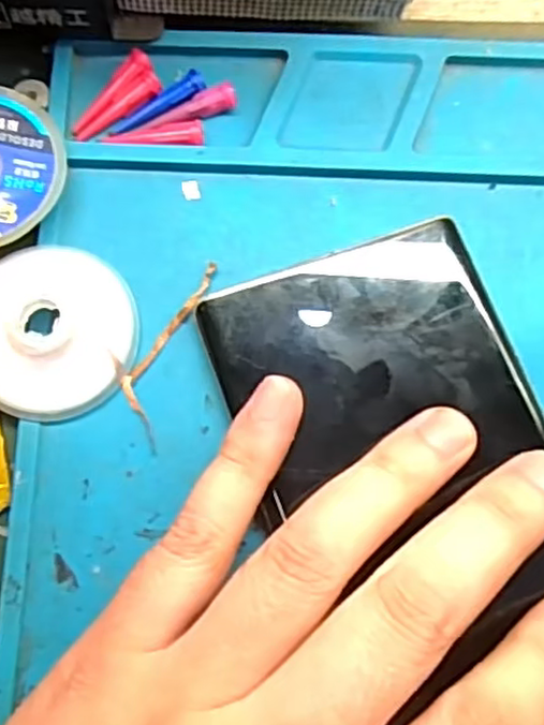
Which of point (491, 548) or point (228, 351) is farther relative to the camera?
point (228, 351)

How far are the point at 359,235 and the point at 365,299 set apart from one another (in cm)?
2.2

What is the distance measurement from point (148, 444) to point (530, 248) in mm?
113

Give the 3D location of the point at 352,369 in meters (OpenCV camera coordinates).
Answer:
(0.020, 0.002, 0.183)

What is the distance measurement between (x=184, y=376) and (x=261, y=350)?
2.2 cm

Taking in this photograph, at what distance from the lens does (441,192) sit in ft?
0.66

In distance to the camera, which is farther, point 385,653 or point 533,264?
point 533,264

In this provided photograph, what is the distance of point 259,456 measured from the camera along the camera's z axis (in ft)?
0.54

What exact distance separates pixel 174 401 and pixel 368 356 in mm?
50

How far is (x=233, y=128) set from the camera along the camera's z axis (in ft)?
0.66

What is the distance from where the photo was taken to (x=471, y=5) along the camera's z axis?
0.22 meters

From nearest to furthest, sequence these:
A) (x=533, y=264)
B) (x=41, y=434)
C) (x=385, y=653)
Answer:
(x=385, y=653)
(x=41, y=434)
(x=533, y=264)

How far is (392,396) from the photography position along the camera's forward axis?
183mm

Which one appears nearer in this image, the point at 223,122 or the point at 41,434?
the point at 41,434

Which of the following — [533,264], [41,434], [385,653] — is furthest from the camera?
[533,264]

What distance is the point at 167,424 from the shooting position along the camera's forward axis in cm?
18.4

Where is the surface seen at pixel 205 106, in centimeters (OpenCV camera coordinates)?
(-1.8, -7.0, 19.8)

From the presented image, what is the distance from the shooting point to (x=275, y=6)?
0.20 meters

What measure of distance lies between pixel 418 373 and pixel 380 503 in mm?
40

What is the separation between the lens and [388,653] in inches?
5.50

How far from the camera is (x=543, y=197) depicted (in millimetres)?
205

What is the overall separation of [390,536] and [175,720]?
56 mm

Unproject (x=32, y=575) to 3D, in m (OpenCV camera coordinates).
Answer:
(-0.058, 0.052, 0.174)
